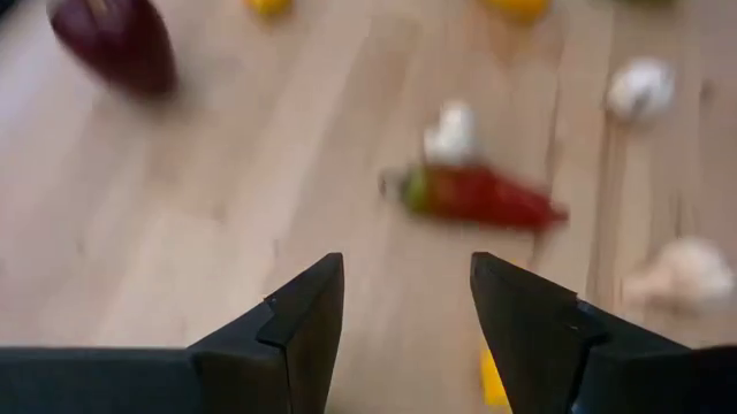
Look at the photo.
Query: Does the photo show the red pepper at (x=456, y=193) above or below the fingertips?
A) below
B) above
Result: B
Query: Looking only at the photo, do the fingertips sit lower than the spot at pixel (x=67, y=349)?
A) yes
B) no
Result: B
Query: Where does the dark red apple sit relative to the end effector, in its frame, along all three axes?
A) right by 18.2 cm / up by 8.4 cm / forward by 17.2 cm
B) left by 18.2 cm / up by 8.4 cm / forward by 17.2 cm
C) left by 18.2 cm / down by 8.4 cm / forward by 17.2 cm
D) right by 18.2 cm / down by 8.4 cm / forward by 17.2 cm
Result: B
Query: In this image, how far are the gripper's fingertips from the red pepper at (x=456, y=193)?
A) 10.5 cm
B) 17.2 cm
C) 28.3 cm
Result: B
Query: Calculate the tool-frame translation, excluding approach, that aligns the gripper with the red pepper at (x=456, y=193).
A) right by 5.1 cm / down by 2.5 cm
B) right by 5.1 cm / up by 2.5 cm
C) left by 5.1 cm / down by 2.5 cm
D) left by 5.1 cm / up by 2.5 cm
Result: A
